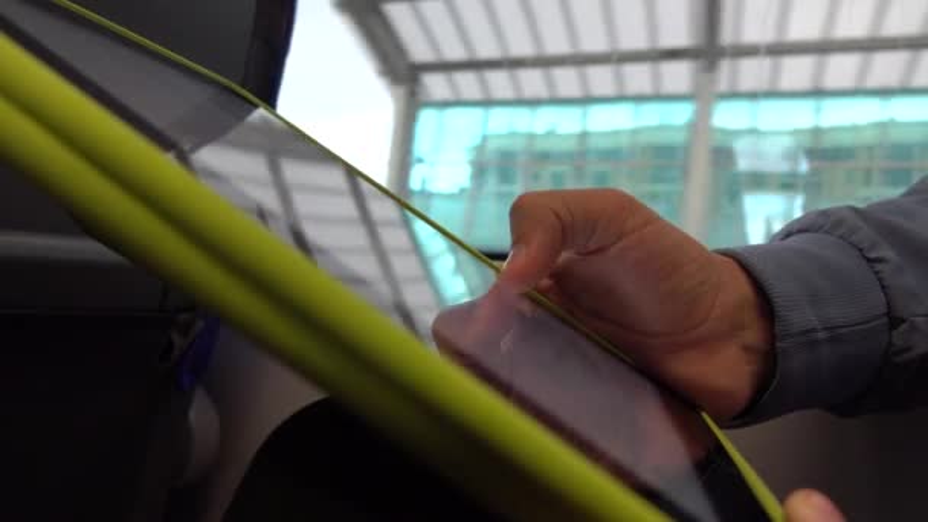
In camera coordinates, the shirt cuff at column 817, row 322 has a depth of 44.6 cm.
